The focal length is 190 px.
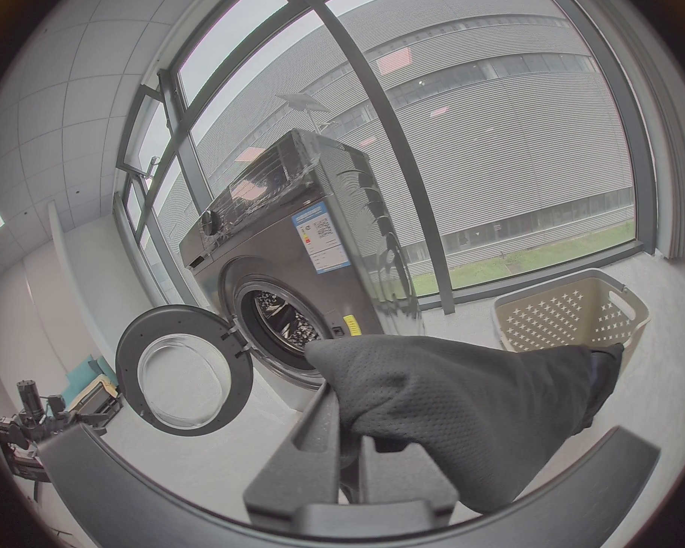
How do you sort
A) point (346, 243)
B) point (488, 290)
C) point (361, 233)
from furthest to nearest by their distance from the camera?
point (488, 290)
point (361, 233)
point (346, 243)

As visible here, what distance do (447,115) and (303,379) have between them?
1.27 meters

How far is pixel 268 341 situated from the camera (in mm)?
626

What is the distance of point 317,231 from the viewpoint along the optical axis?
312 mm

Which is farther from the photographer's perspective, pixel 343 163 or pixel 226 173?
pixel 226 173

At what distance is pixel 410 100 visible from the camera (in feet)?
2.38

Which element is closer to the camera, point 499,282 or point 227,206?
point 227,206

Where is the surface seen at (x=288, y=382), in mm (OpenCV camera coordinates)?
(-194, 388, 626)

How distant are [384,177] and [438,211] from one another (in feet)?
1.08

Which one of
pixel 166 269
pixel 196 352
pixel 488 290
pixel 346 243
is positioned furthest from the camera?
pixel 166 269

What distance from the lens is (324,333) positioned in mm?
424

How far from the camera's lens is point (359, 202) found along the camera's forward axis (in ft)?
1.30

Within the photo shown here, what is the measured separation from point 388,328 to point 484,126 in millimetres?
1044

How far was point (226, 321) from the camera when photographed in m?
0.58

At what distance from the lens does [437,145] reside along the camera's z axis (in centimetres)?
78.3

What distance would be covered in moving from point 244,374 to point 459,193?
1221mm

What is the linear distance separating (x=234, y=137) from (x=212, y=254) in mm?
1259

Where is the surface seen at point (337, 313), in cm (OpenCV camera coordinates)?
(-1.0, 7.9, 38.2)

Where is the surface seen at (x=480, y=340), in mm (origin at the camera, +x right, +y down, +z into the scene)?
(605, 293, 713)

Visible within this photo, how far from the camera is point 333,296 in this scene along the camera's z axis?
0.36m

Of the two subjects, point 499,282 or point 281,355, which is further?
point 499,282

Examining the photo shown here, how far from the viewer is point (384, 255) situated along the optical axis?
0.46m

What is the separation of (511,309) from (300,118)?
1333mm
